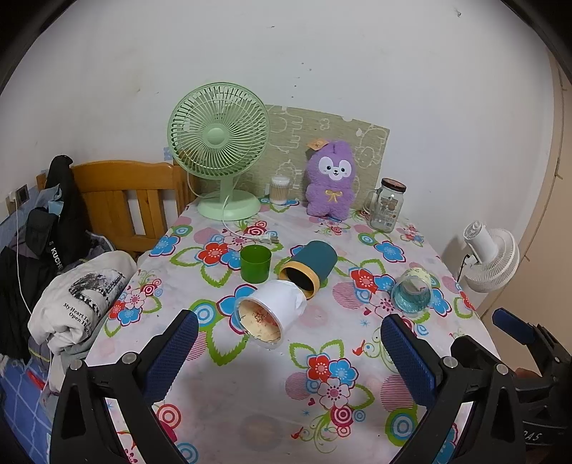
Operator: Hauling the jar near (384, 215) over to the fan near (219, 127), which side of the jar near (384, 215) is the leading side, right or left?
Robot: Left
Operator: Suppose the purple plush near (330, 170) gets the label 'smaller item' and the green cup near (255, 256) gets 'larger item'. Is that labeling mistaken?
Robot: Yes
Operator: Suppose the jar near (384, 215) and the green cup near (255, 256) traded spots. Would the jar near (384, 215) then be nearer the camera than the green cup near (255, 256)?
Robot: Yes
Operator: If a gripper is opened to exactly fit the green cup near (255, 256) and then used on the purple plush near (330, 170), would the opening be too wide or too narrow?
Robot: Too narrow
Operator: Listing the fan near (219, 127) and the purple plush near (330, 170) by position from left to right, someone accidentally reversed the order. Which ended up first, the purple plush near (330, 170) or the fan near (219, 127)?
Robot: The purple plush
Operator: If the jar near (384, 215) were dragged vertically to the bottom of the photo, would the bottom-left quarter contain it?
Robot: No
